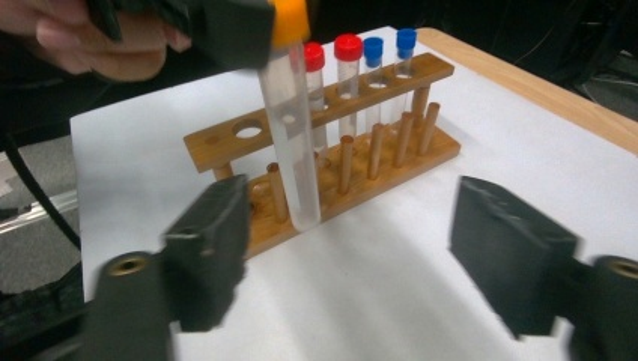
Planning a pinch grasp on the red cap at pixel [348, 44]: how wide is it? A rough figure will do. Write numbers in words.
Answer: Two centimetres.
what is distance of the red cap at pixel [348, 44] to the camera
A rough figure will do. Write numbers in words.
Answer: Twenty-three centimetres.
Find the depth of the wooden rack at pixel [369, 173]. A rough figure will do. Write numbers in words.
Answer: Twenty-nine centimetres.
